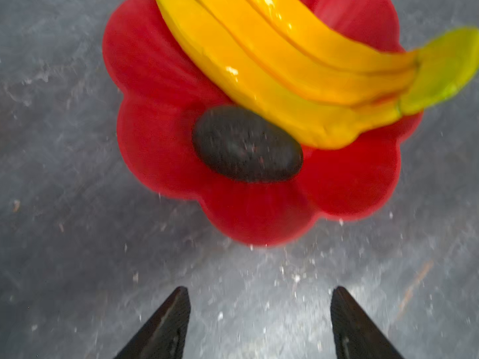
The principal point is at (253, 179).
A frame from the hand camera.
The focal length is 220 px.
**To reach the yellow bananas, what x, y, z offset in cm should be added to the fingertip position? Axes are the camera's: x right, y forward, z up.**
(2.1, 9.5, 14.2)

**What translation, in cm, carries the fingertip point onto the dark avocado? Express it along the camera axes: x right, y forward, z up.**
(-0.6, 6.0, 6.8)

